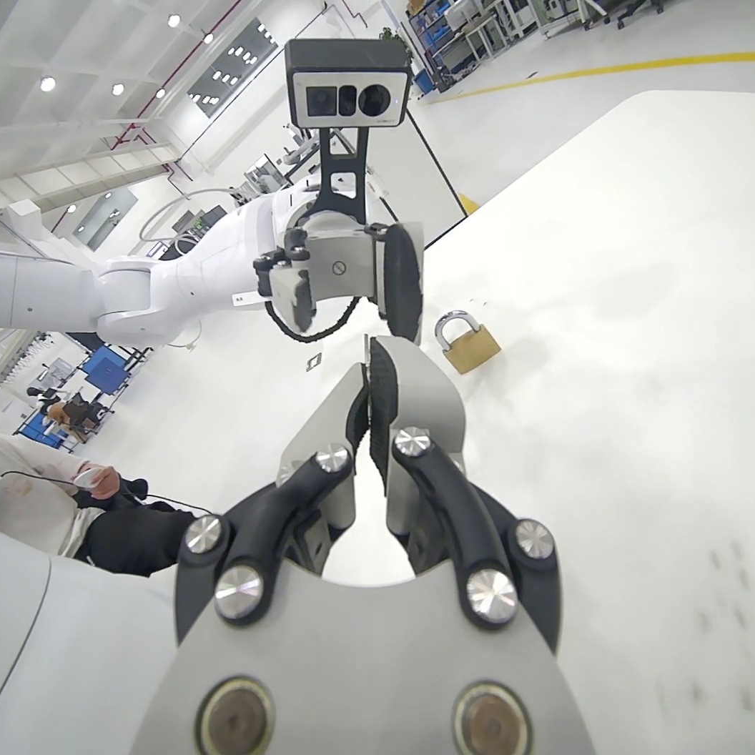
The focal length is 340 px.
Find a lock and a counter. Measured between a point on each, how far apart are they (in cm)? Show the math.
Lock: pixel (469, 345), depth ~ 31.1 cm
Counter: pixel (643, 284), depth ~ 25.7 cm
Offset across the image ~ 12.6 cm
Depth offset = 31.1 - 25.7 = 5.4 cm
Total distance = sqrt(offset across the image**2 + depth offset**2) = sqrt(12.6**2 + 5.4**2) = 13.7 cm
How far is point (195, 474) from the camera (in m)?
2.393
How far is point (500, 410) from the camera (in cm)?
27.2
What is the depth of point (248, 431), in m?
2.319
